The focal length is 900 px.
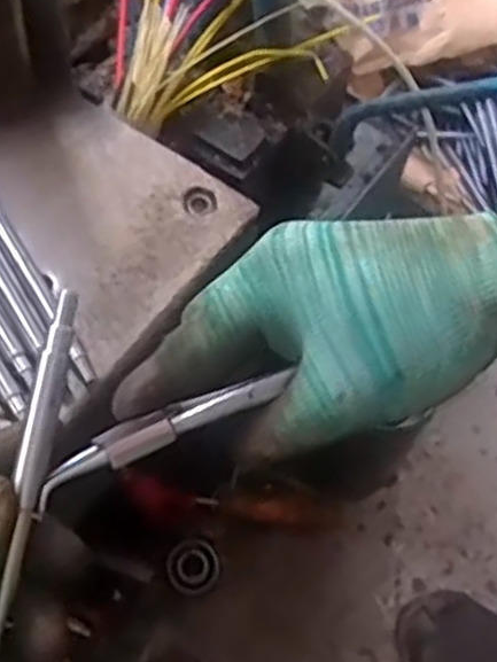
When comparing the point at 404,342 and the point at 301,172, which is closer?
the point at 404,342

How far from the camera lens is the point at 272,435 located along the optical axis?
345 millimetres

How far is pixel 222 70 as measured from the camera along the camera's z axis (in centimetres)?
65.6

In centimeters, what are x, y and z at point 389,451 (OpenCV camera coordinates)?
(14.2, 12.1, 92.8)

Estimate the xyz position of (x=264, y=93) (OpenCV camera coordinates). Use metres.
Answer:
(0.012, -0.179, 0.666)

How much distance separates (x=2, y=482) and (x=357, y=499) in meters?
0.624

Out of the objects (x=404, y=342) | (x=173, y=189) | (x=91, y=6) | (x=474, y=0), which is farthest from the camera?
(x=474, y=0)

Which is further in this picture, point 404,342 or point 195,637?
point 195,637

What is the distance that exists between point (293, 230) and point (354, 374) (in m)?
0.066

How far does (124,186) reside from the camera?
1.687 ft

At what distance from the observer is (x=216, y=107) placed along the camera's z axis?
0.666 m

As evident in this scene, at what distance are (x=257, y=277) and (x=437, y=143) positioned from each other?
30.73 inches

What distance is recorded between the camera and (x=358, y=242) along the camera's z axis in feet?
1.086

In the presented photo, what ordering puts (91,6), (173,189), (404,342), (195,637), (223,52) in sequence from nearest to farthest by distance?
(404,342), (173,189), (223,52), (91,6), (195,637)

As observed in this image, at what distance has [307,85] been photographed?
2.227 ft

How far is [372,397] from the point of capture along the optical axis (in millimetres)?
322

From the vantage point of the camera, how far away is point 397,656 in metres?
0.832

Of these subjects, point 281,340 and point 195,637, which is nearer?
point 281,340

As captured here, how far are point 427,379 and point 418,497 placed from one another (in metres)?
0.618

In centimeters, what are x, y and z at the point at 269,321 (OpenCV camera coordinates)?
(0.7, -0.4, 33.1)

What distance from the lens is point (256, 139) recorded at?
64.9cm

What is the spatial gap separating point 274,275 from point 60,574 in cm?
13.0

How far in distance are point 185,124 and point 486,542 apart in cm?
51.5
